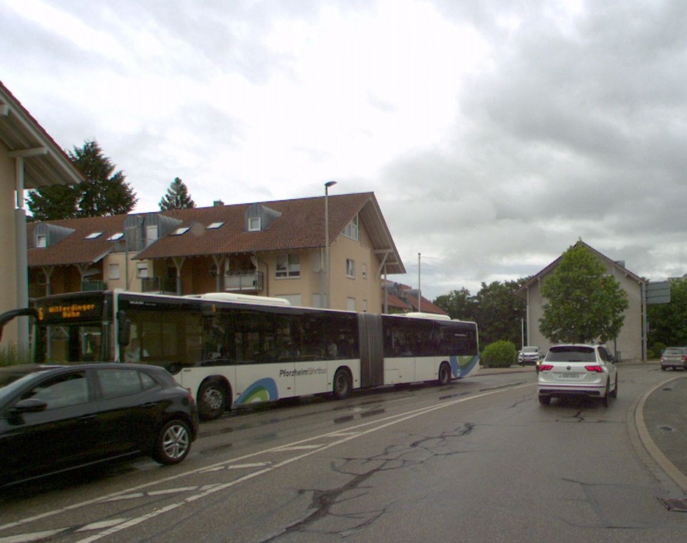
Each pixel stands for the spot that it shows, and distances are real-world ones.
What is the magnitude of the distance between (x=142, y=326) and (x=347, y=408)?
531cm

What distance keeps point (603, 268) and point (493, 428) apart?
40.9m

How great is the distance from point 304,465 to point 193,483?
1.40m

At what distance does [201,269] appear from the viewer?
149 ft

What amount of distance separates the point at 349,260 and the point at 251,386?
2854 centimetres

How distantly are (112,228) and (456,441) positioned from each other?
47519mm

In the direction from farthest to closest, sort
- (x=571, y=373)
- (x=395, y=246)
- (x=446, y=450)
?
1. (x=395, y=246)
2. (x=571, y=373)
3. (x=446, y=450)

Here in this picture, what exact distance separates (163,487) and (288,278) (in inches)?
1313

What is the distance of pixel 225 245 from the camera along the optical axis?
4189 cm

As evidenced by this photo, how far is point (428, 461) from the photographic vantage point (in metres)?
7.42

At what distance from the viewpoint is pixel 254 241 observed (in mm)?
41354

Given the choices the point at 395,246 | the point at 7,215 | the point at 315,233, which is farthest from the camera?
the point at 395,246

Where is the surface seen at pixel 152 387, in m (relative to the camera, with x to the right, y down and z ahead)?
(-2.51, 1.59, 8.26)

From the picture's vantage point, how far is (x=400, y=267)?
49.8m

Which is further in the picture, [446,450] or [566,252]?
[566,252]

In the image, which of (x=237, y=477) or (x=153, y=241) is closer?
(x=237, y=477)

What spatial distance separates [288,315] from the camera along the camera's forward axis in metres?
16.1

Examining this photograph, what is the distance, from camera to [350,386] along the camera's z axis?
18.3 m

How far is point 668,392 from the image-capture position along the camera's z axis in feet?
55.7

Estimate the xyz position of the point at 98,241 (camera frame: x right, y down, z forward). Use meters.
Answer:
(-18.22, -1.92, 49.14)

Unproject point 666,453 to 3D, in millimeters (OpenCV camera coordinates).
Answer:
(4587, 2525, 7161)

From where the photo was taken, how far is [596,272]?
150 ft

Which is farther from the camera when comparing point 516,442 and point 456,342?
point 456,342
